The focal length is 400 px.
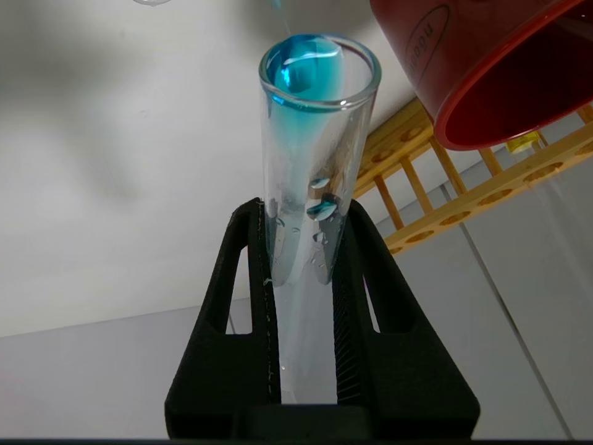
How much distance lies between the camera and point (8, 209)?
24.2cm

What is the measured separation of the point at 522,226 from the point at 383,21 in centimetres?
36.6

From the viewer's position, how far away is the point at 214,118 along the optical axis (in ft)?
0.790

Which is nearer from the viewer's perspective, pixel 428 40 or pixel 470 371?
pixel 428 40

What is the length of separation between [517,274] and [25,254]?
0.479m

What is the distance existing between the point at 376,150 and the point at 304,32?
140mm

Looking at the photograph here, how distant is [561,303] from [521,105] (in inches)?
13.18

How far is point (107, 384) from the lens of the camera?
545mm

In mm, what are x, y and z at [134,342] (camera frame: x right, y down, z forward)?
(-247, 184, 595)

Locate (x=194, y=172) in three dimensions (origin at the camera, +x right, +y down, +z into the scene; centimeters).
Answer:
(-7.5, -3.6, 29.0)

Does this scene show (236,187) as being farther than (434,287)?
No

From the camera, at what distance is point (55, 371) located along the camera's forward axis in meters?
0.511

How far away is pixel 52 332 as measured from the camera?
1.738 feet

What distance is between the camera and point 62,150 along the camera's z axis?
0.699 ft

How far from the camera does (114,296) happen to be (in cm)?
49.5

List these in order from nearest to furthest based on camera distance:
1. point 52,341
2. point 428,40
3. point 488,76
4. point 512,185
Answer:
1. point 428,40
2. point 488,76
3. point 512,185
4. point 52,341

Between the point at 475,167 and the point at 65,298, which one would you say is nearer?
the point at 65,298

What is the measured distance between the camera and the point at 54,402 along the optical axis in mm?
495

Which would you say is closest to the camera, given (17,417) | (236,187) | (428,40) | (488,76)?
(428,40)

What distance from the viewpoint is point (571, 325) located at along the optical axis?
0.417m

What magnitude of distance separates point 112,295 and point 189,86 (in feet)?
1.204

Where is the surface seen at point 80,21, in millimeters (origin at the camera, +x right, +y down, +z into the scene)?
(-84, -79, 151)

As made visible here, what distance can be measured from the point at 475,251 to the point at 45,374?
0.566m
